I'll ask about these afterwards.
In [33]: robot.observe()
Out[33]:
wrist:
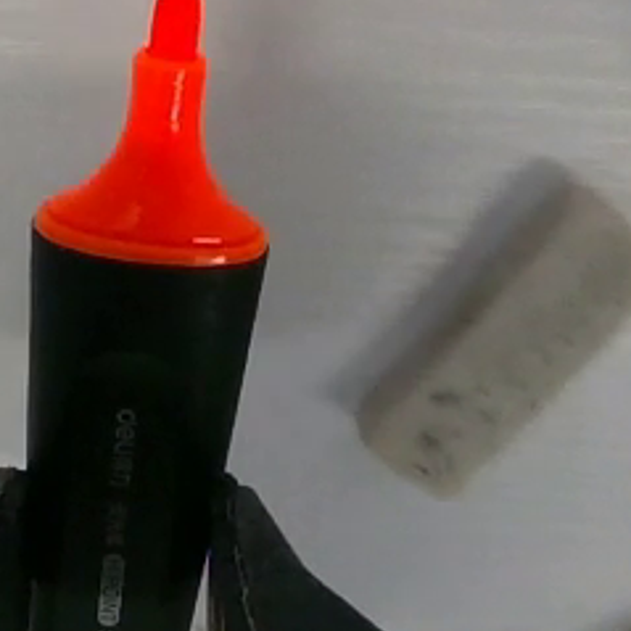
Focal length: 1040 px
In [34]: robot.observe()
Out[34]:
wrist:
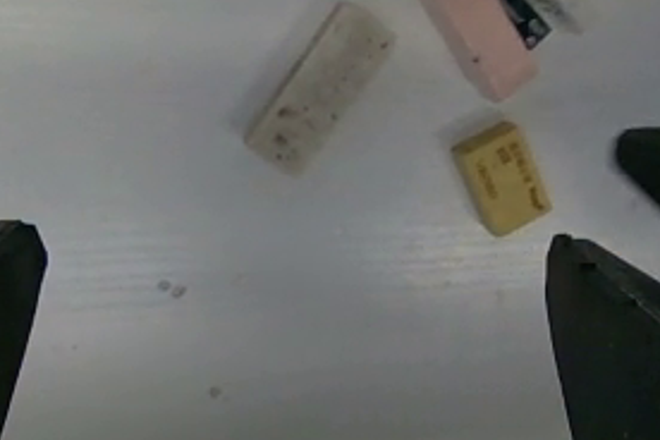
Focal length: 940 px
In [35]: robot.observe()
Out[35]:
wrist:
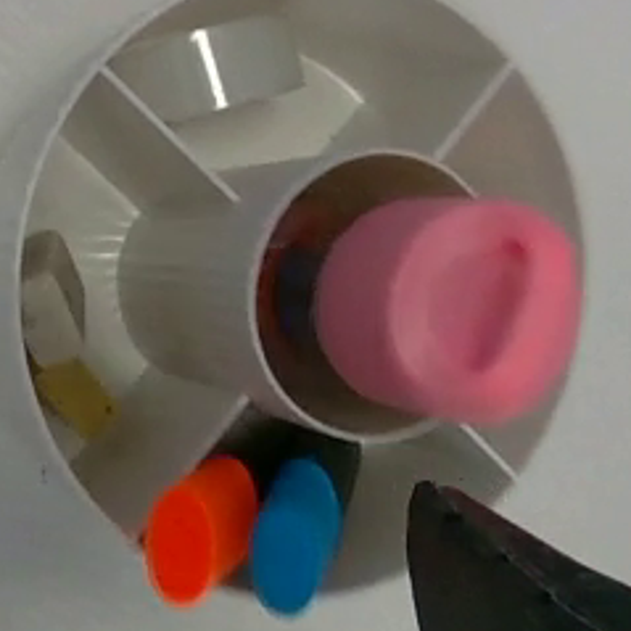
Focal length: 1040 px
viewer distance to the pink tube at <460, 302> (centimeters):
18.2
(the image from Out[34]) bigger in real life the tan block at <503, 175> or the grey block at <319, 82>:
grey block
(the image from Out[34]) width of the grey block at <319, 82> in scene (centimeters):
2.2
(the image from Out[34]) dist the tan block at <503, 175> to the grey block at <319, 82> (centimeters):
7.0
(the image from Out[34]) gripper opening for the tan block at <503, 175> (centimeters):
2.4
